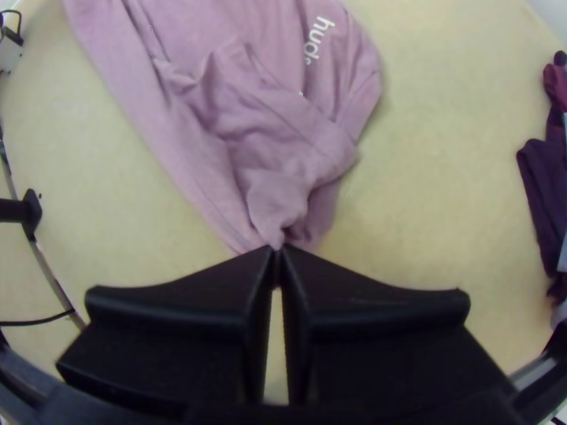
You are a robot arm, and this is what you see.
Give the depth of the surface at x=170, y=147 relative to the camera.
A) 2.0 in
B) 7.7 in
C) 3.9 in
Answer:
B)
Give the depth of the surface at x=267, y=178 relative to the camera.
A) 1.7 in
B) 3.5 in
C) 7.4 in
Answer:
C)
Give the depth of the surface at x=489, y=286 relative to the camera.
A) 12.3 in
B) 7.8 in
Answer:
B)
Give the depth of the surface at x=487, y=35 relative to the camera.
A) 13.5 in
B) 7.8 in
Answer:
B)
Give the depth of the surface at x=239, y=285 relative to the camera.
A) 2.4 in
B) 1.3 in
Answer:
A)
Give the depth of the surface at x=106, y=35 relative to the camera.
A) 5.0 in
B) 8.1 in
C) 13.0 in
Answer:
B)
